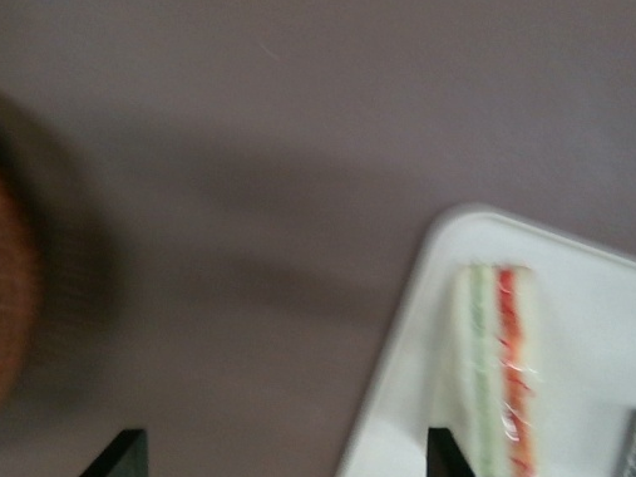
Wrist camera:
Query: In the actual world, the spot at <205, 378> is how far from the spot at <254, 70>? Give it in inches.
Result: Looks like 8.6 inches.
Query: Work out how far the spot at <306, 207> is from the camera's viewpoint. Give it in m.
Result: Its depth is about 0.330 metres.
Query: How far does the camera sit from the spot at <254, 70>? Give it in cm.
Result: 32.0 centimetres.
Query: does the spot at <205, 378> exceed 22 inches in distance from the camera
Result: No
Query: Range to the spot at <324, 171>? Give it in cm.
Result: Roughly 32.4 centimetres.
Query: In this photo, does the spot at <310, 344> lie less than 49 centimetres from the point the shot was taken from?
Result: Yes
